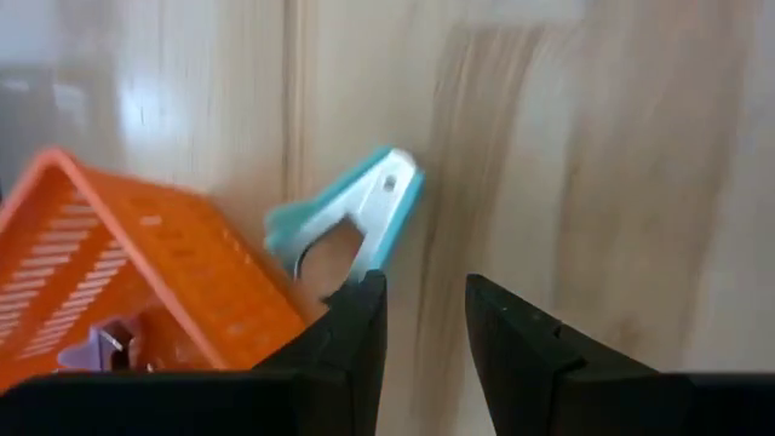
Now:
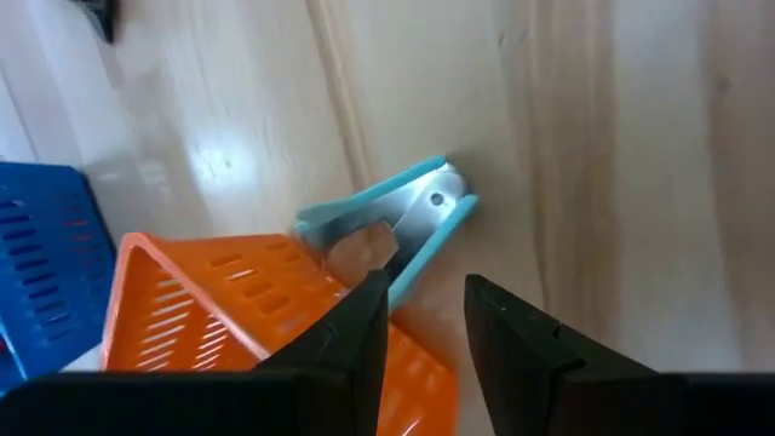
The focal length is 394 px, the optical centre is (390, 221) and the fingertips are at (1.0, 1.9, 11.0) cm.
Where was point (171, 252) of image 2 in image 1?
[91, 179]
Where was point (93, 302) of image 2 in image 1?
out of view
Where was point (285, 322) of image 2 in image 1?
[192, 270]
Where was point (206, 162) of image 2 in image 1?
[138, 105]
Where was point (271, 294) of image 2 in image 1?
[183, 245]
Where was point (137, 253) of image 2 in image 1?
[51, 169]
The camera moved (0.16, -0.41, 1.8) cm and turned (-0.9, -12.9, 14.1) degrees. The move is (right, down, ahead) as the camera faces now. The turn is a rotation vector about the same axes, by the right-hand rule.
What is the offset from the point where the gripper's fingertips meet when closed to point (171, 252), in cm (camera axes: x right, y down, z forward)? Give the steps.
In image 1: (91, 179)
Lens distortion: small
Without the rotation = (91, 179) rotated by (0.9, 12.9, -14.1) degrees = (210, 233)
Parallax in x = 210 - 171 = 39 px
Pixels from centre = 210 - 390 = -180 px
Depth = (focal length × move right - pixels from centre × move ahead) / parallax = (394 × 0.16 - (-180) × 1.8) / 39 = (63.04 - (-324)) / 39 = 387.04 / 39 = 9.9 cm
Right of the camera = (x - centre x) × depth / focal length = (171 - 390) × 9.9 / 394 = -5.5 cm
Down from the camera = (y - centre y) × depth / focal length = (252 - 221) × 9.9 / 394 = 0.8 cm
Offset = (right, down, depth) - fingertips = (-5.5, 0.8, 9.9) - (1.0, 1.9, 11.0) = (-6.5, -1.1, -1.1) cm
Between the fingers? no
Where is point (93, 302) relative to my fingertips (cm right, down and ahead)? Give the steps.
In image 1: out of view, so can't triangulate
Depth ≈ 20.0 cm
Right of the camera ≈ -15.3 cm
Down from the camera ≈ 4.1 cm
Offset = (right, down, depth) - fingertips = (-15.3, 4.1, 20.0) - (1.0, 1.9, 11.0) = (-16.3, 2.2, 9.0) cm
Between the fingers? no
